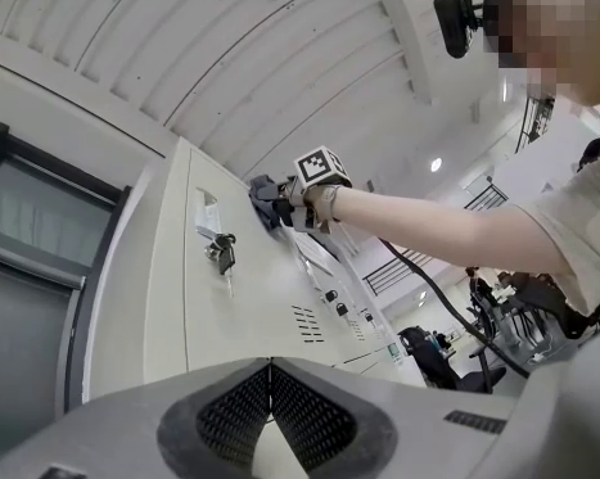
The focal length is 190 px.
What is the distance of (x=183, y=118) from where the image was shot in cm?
109.0

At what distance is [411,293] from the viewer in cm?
589.5

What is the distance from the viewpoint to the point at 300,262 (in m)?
0.46

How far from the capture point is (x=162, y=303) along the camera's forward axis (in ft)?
0.39

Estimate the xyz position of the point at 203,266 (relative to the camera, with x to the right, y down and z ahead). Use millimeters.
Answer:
(-99, 27, 183)

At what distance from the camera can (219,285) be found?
0.607ft

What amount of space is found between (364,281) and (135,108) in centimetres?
686.9

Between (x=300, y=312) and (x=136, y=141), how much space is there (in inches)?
52.50

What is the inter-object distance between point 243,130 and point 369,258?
20.282ft

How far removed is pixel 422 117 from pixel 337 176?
6.858 ft

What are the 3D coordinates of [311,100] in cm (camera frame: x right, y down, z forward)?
(11.5, -106.6, 135.2)

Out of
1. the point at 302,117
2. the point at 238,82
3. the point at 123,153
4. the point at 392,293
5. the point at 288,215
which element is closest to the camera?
the point at 288,215

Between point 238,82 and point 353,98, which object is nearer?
point 238,82

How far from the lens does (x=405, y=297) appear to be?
5917mm

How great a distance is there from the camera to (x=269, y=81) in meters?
1.15

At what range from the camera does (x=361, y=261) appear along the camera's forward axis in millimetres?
6703

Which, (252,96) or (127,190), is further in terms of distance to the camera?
(252,96)

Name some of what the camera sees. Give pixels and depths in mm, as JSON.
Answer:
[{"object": "cloth", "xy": [266, 207], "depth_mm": 415}, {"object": "locker door", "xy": [244, 316], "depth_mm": 187}]
